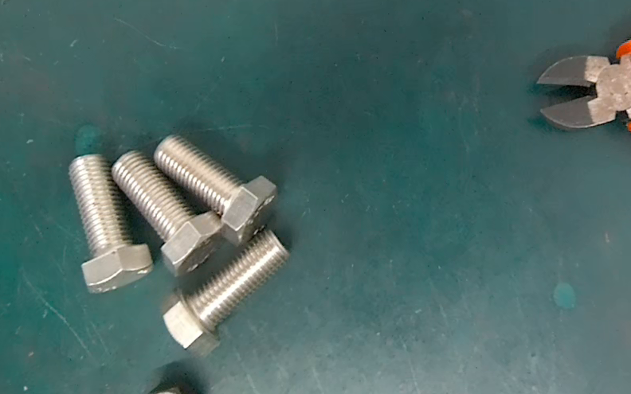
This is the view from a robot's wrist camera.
point 37,103 range from camera = 252 millimetres
point 351,200 camera range = 233 millimetres
lens-to-point 97,46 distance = 250 millimetres
depth of point 9,198 = 252 millimetres
